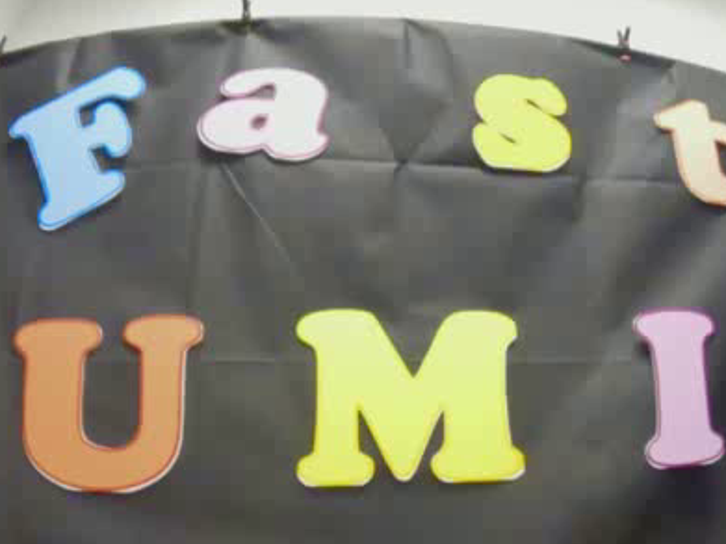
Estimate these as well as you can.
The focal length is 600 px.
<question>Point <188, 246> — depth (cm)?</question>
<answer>97.1</answer>
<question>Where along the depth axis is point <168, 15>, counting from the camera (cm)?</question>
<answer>115.0</answer>
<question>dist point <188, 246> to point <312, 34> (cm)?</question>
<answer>56.3</answer>
